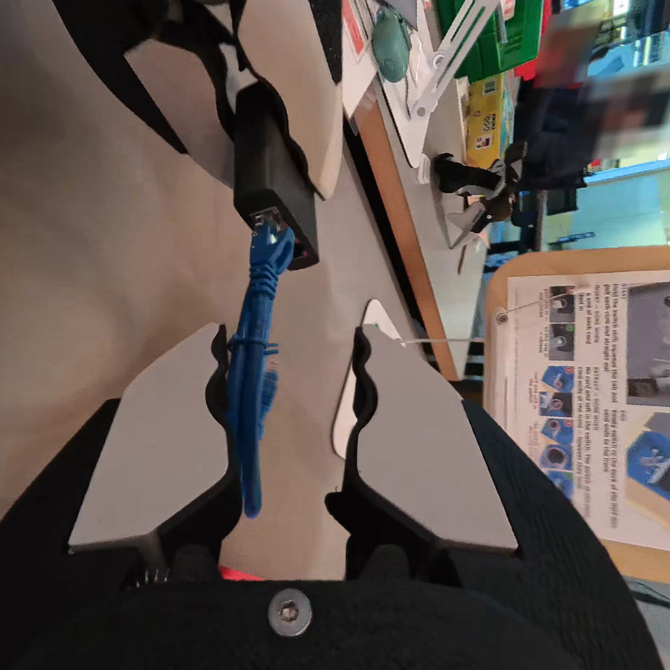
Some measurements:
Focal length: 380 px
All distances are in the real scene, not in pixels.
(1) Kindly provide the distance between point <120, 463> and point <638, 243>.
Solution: Around 232.0 inches.
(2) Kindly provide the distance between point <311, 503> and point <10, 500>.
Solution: Around 11.5 inches.
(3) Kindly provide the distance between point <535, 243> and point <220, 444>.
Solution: Around 113.8 inches.
